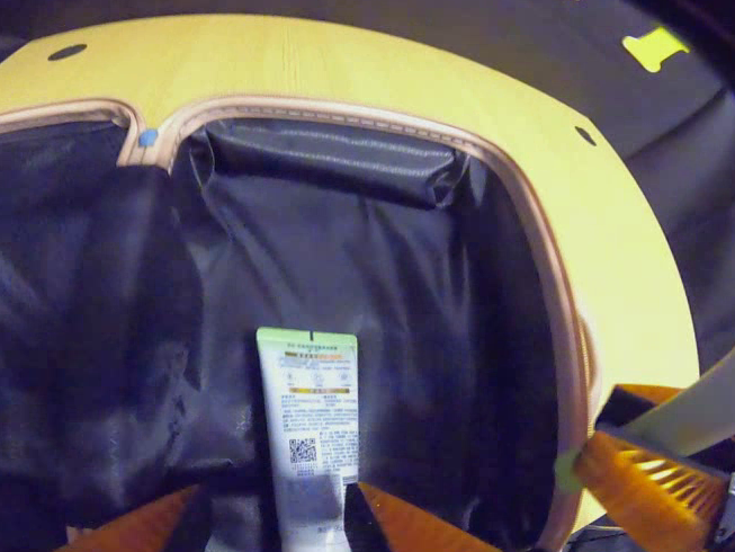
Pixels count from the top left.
distance between the spot at column 451, row 193 and the spot at column 413, row 332 (cm) ... 12.6
farther object (the spot at column 205, row 99 | the spot at column 222, row 471) ... spot at column 205, row 99
the spot at column 451, row 193/the spot at column 437, row 481 closer to camera ... spot at column 437, row 481
point-to-point distance the spot at column 36, row 118–the spot at column 10, row 131 (cm) ... 2.6
viewer distance to the spot at column 10, row 131 (cm) ... 13.7
camera range to the spot at column 413, row 332 (cm) ... 22.8
est. distance the spot at column 222, row 471 to the spot at column 437, row 481 (cm) ... 13.3
lens-to-spot at column 36, row 118 distance (cm) ... 14.2
